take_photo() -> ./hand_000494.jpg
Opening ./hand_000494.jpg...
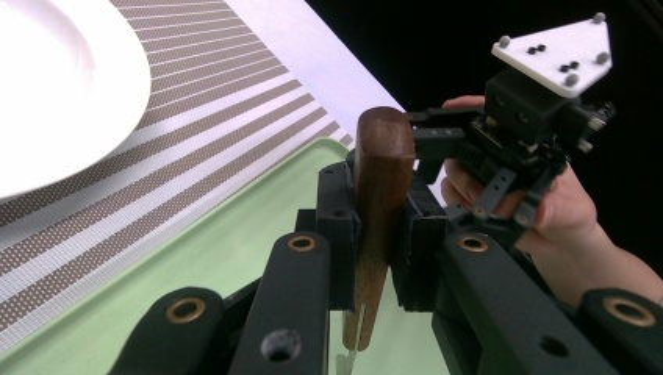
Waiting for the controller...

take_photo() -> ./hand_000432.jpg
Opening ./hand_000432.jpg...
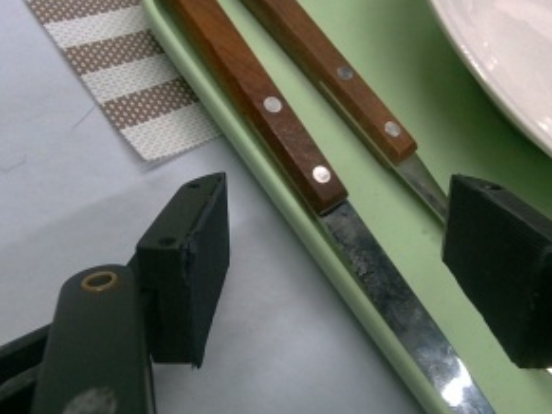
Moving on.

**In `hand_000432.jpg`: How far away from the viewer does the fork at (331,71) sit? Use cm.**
14.9 centimetres

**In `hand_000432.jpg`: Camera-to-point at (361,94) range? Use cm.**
14.8 centimetres

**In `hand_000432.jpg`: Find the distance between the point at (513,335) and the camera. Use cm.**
7.5 centimetres

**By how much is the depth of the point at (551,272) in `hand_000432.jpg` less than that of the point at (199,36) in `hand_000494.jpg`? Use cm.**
27.8 centimetres

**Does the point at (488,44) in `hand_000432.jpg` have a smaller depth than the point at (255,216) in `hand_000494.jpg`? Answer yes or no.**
yes

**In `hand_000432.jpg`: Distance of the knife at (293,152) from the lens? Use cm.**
12.6 centimetres

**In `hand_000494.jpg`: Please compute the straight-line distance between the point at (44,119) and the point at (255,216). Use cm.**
14.5 centimetres

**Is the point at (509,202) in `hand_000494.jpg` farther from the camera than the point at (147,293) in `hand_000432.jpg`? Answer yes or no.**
yes

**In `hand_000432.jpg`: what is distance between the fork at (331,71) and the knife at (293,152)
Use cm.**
4.3 centimetres

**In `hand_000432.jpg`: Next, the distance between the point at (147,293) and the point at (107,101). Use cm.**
8.3 centimetres

